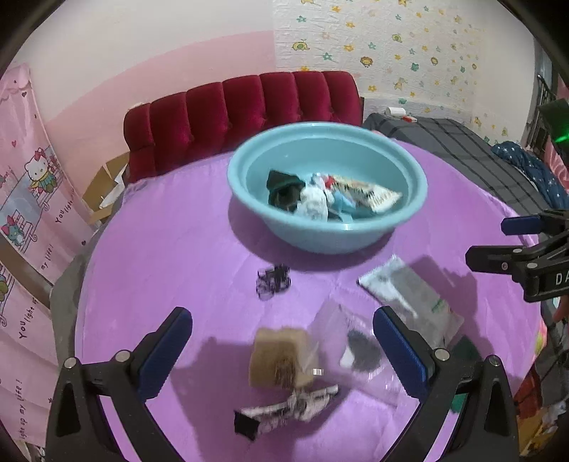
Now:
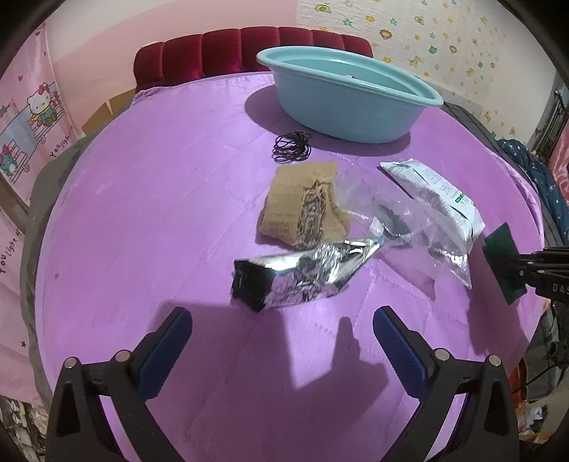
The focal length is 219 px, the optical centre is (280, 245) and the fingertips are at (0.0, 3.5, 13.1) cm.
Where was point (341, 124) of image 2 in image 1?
[321, 245]
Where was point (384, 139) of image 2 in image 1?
[365, 246]
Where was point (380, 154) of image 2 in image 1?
[361, 261]
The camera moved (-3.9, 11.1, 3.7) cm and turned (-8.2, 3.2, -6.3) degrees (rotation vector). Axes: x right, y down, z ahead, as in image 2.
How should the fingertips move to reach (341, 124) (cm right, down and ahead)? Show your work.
Match in image 1: (321, 245)
Lens distortion: too large to triangulate
Depth ≈ 22.1 cm
Right of the camera ≈ 7.0 cm
Down from the camera ≈ -14.1 cm
Offset = (right, down, depth) - fingertips = (7.0, -14.1, 22.1) - (0.0, 3.5, 13.1) = (7.0, -17.6, 9.0) cm
Is that point where the fingertips would close? no
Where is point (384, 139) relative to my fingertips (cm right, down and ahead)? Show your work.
Match in image 1: (365, 246)
Lens distortion: too large to triangulate
Depth ≈ 23.8 cm
Right of the camera ≈ 13.5 cm
Down from the camera ≈ -13.9 cm
Offset = (right, down, depth) - fingertips = (13.5, -13.9, 23.8) - (0.0, 3.5, 13.1) = (13.5, -17.4, 10.7) cm
Is that point where the fingertips would close? no
